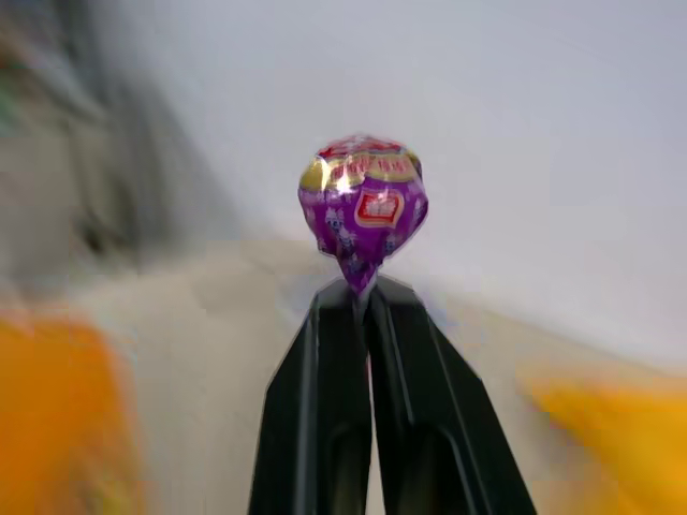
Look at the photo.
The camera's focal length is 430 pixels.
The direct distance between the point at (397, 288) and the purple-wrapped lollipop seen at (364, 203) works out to 19 mm.
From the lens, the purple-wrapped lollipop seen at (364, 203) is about 84 mm away.
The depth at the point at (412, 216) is 89 mm.
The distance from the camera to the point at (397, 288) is 89 mm.
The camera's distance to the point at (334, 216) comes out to 87 mm.
